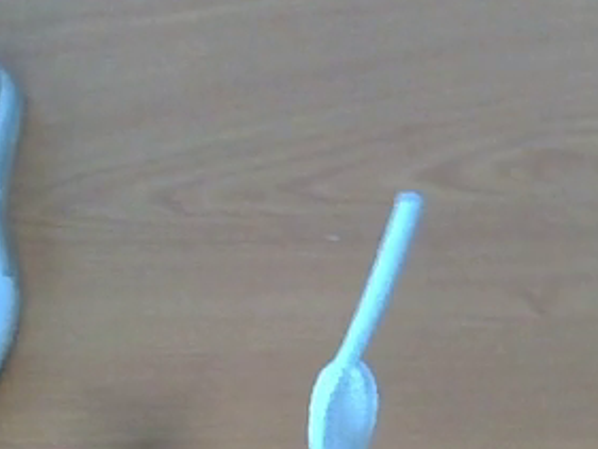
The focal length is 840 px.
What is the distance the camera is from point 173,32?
527mm

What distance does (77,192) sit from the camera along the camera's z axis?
47.4 cm

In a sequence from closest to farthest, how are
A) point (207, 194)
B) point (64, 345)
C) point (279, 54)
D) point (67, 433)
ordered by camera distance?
point (67, 433) → point (64, 345) → point (207, 194) → point (279, 54)

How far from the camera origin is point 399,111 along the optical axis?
438 millimetres

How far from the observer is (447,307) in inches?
14.44

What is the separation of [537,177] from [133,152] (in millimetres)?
225

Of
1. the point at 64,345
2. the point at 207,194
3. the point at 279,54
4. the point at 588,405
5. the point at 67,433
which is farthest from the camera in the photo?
the point at 279,54

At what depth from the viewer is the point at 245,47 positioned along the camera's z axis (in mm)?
500

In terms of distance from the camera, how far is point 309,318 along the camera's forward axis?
384 mm

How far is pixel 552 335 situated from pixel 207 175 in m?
0.202

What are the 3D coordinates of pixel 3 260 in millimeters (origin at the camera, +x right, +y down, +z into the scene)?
(-154, 19, 439)

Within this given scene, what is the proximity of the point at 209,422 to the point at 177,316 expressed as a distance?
60mm

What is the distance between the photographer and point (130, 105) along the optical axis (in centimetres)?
50.2

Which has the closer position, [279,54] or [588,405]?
[588,405]

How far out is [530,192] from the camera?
15.25 inches

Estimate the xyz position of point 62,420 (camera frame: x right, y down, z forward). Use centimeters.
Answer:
(-11.2, 9.3, 39.3)

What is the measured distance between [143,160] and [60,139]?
6.4 cm

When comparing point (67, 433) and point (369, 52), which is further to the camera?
point (369, 52)

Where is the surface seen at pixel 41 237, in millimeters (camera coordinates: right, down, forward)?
(-141, 7, 462)

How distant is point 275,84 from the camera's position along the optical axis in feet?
1.561

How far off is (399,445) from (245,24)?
283 mm

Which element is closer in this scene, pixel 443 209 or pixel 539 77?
pixel 443 209

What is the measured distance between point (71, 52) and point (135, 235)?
16.6 centimetres
